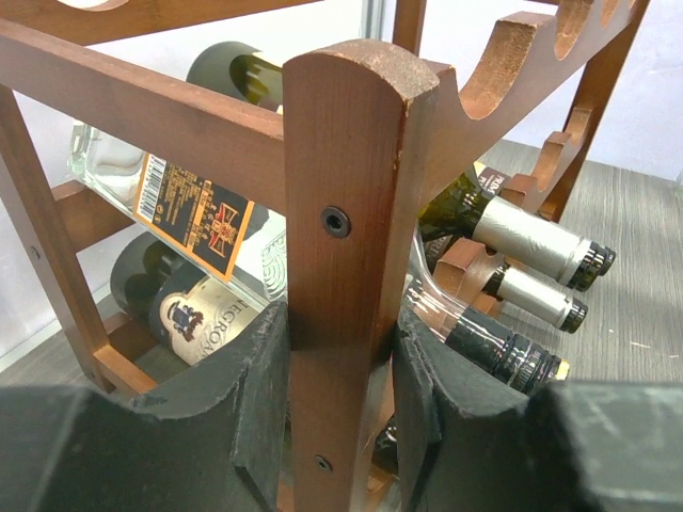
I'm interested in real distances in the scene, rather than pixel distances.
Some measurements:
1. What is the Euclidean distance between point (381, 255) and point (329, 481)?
roughly 11.3 centimetres
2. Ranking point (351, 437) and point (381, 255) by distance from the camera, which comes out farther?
point (351, 437)
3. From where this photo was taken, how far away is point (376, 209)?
roughly 10.4 centimetres
